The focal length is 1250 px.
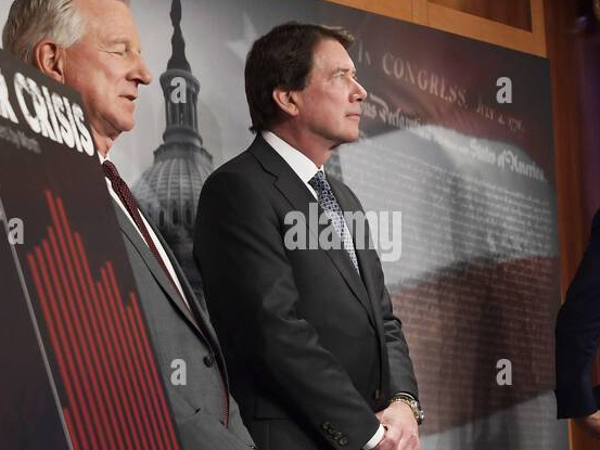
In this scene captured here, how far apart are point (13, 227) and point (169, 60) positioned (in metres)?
1.92

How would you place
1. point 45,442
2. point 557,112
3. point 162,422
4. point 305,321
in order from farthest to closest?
point 557,112 > point 305,321 > point 162,422 > point 45,442

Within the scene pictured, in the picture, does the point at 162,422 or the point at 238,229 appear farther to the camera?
the point at 238,229

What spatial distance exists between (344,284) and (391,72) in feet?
4.31

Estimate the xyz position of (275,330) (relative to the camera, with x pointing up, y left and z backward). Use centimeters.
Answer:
(-22, 5, -258)

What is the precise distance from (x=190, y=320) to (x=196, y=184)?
3.12 ft

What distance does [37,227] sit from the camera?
4.30 ft

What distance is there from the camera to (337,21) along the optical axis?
3759 mm

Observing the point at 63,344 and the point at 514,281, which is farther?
the point at 514,281

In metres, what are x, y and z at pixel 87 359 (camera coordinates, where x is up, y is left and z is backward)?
(-0.14, 0.23, -1.35)

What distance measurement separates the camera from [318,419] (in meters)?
2.58

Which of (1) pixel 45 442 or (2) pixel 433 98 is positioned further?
(2) pixel 433 98

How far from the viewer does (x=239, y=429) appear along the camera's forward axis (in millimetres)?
2363

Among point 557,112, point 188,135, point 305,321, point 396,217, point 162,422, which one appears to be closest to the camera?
point 162,422

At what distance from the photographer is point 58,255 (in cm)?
135

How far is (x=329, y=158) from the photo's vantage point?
3.59 metres

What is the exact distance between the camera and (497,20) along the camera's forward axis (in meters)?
4.63

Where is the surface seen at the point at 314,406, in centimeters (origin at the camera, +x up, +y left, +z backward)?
(-37, -3, -257)

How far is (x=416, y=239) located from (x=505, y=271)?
1.95ft

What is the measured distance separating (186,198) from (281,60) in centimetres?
44

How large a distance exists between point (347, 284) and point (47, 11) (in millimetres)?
900

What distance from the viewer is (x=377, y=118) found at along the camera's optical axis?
384cm

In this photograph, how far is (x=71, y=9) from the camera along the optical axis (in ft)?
7.64
